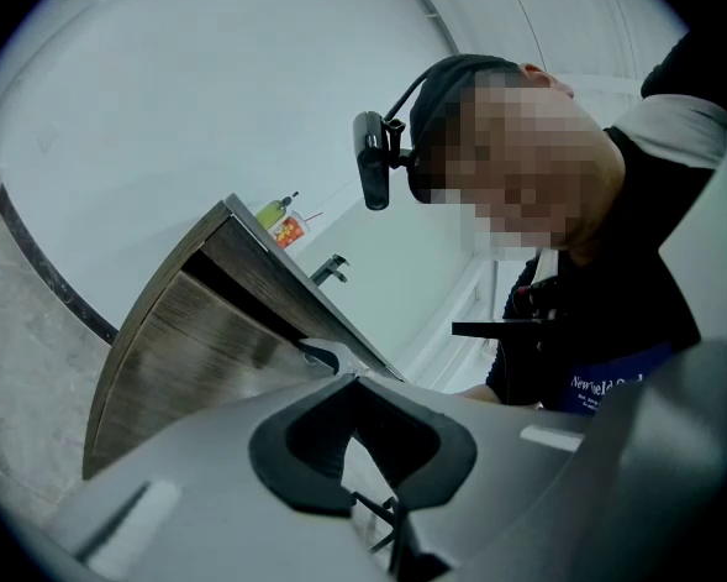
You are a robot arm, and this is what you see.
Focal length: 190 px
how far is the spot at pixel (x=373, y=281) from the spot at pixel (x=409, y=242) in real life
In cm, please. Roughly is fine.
40 cm

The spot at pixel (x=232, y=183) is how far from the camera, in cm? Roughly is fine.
49 cm

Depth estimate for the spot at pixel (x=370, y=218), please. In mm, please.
1035 mm

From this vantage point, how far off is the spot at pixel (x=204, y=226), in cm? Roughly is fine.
14 cm

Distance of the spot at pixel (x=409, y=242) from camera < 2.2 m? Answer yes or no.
yes

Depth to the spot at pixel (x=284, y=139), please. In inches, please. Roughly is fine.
21 in

